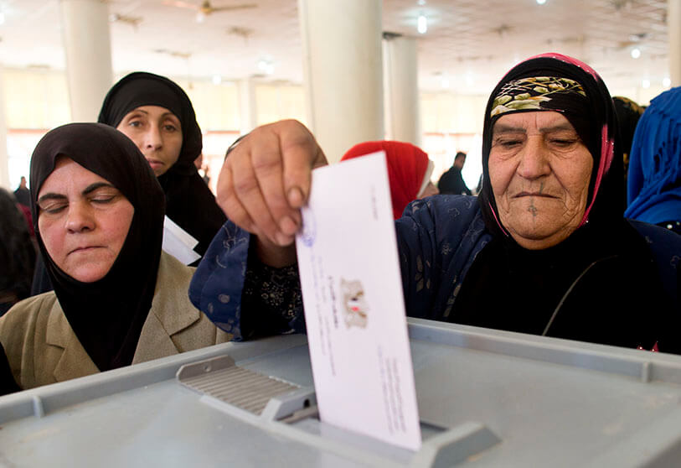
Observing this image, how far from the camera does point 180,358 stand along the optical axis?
77cm

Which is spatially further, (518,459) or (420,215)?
(420,215)

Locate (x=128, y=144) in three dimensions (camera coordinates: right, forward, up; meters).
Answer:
(-0.52, 1.44, 0.22)

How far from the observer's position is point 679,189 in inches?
77.4

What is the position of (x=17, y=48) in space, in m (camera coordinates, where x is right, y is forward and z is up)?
(-6.19, 11.15, 3.55)

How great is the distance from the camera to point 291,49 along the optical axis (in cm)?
1248

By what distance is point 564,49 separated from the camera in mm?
13742

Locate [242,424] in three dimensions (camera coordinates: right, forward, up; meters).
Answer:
(-0.10, 0.58, -0.19)

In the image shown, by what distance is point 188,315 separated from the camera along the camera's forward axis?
4.25 ft

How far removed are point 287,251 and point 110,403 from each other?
0.34m

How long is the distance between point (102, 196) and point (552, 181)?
993 millimetres

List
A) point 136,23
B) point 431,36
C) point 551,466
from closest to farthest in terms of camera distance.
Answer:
point 551,466 < point 136,23 < point 431,36

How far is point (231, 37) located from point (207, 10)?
2549mm

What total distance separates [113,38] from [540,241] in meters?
11.1

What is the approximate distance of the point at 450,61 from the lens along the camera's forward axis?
584 inches

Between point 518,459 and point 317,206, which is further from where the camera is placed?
point 317,206

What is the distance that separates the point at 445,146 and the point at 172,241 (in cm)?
1899

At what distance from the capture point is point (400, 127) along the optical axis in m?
11.5

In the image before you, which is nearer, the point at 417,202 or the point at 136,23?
the point at 417,202

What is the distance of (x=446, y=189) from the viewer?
768cm

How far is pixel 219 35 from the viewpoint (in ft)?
36.1

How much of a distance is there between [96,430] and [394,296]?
14.1 inches

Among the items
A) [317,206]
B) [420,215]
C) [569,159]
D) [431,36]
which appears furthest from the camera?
[431,36]
